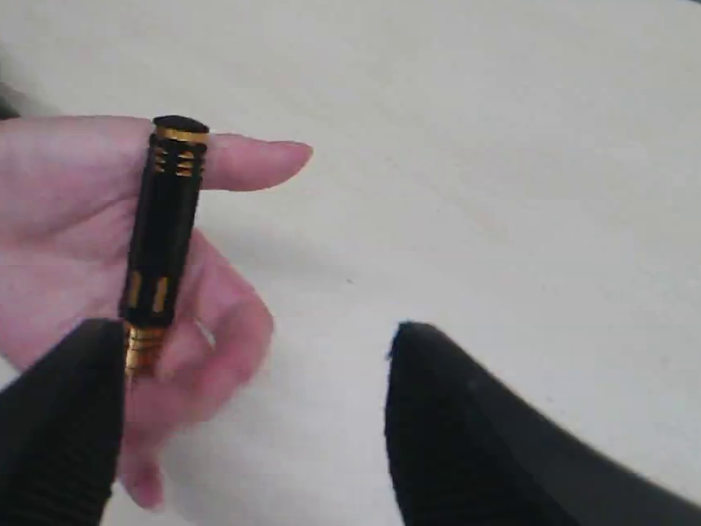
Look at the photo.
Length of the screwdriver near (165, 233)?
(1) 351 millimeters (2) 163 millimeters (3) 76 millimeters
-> (3) 76 millimeters
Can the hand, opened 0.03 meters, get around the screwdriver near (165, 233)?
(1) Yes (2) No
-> (1) Yes
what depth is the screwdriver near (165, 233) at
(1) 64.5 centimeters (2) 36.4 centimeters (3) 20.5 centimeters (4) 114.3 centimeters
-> (3) 20.5 centimeters
